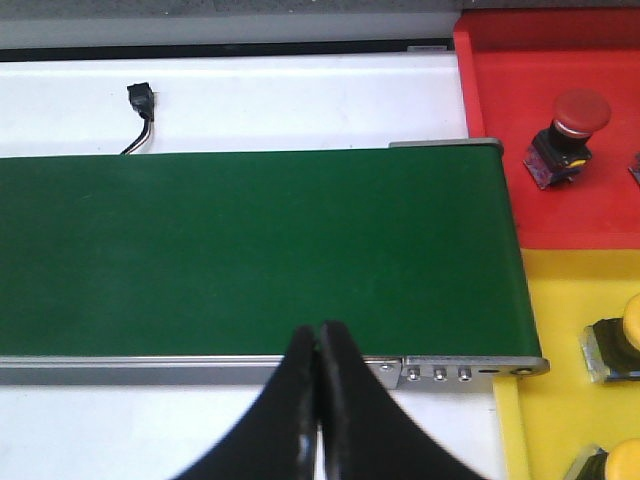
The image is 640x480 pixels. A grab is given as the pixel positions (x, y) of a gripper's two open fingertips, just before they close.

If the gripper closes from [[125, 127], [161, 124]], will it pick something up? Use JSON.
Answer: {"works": false, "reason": "misses"}

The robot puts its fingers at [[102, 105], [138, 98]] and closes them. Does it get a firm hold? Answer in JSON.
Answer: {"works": false, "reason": "finger_hits_object"}

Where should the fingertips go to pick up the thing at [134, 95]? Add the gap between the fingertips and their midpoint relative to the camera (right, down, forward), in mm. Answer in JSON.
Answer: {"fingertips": [[122, 110], [166, 100]], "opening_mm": 42, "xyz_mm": [-166, -118, 476]}

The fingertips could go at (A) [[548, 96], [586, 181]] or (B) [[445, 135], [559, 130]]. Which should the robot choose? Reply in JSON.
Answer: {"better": "A", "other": "finger_hits_object"}

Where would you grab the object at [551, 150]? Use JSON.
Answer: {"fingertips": [[527, 122], [608, 154]]}

